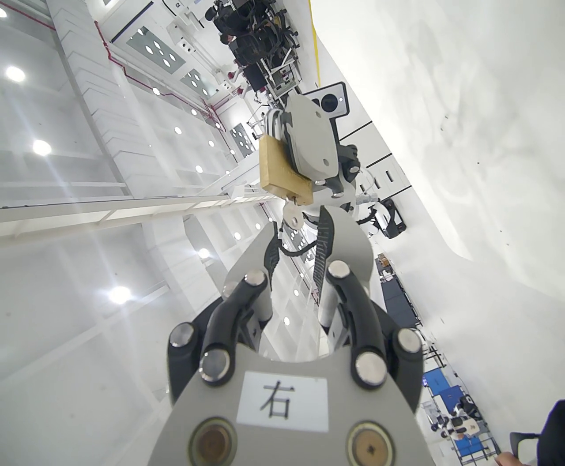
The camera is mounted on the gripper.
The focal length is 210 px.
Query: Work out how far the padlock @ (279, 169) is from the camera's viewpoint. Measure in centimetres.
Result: ~12.1 centimetres
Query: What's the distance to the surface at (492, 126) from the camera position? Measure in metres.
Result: ~0.184 metres
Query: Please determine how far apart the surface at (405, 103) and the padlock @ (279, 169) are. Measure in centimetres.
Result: ~29.6 centimetres
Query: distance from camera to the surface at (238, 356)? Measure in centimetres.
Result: ~6.0 centimetres
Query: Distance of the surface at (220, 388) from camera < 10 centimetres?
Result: yep
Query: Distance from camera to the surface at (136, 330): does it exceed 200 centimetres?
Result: yep
